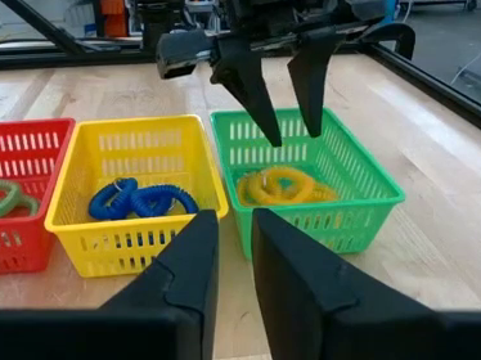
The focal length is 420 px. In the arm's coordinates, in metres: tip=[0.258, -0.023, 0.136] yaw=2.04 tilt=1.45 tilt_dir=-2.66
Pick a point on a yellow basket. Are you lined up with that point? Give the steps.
Yellow basket: pixel (153, 151)
Going straight down, the gripper lands: below the picture
Gap right in the picture ≈ -0.051 m
Gap up in the picture ≈ 0.251 m
Picture right, in the arm's axes = (cos(yaw), sin(yaw)) = (cos(2.04), sin(2.04)) = (-0.452, 0.892)
Picture up, in the arm's axes = (-sin(yaw), cos(yaw)) = (-0.892, -0.452)
Move = gap right × picture right + gap up × picture up = -0.051 × (-0.452, 0.892) + 0.251 × (-0.892, -0.452) = (-0.201, -0.159) m
Goal = tip + move = (0.258, -0.023) + (-0.201, -0.159) = (0.057, -0.182) m
Distance to move = √((-0.201)² + (-0.159)²) = 0.256 m
Lined up (within 0.02 m)? 0.256 ≥ 0.02, so no
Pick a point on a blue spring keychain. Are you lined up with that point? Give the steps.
Blue spring keychain: pixel (118, 198)
Going straight down, the gripper lands: below the picture
Gap right in the picture ≈ -0.071 m
Gap up in the picture ≈ 0.179 m
Picture right, in the arm's axes = (cos(yaw), sin(yaw)) = (cos(2.04), sin(2.04)) = (-0.452, 0.892)
Picture up, in the arm's axes = (-sin(yaw), cos(yaw)) = (-0.892, -0.452)
Move = gap right × picture right + gap up × picture up = -0.071 × (-0.452, 0.892) + 0.179 × (-0.892, -0.452) = (-0.128, -0.144) m
Goal = tip + move = (0.258, -0.023) + (-0.128, -0.144) = (0.130, -0.167) m
Distance to move = √((-0.128)² + (-0.144)²) = 0.193 m
Lined up (within 0.02 m)? 0.193 ≥ 0.02, so no
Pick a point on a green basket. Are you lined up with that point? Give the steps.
Green basket: pixel (341, 223)
Going straight down, the gripper lands: below the picture
Gap right in the picture ≈ 0.082 m
Gap up in the picture ≈ 0.130 m
Picture right, in the arm's axes = (cos(yaw), sin(yaw)) = (cos(2.04), sin(2.04)) = (-0.452, 0.892)
Picture up, in the arm's axes = (-sin(yaw), cos(yaw)) = (-0.892, -0.452)
Move = gap right × picture right + gap up × picture up = 0.082 × (-0.452, 0.892) + 0.130 × (-0.892, -0.452) = (-0.153, 0.014) m
Goal = tip + move = (0.258, -0.023) + (-0.153, 0.014) = (0.105, -0.009) m
Distance to move = √((-0.153)² + 0.014²) = 0.154 m
Lined up (within 0.02 m)? 0.154 ≥ 0.02, so no
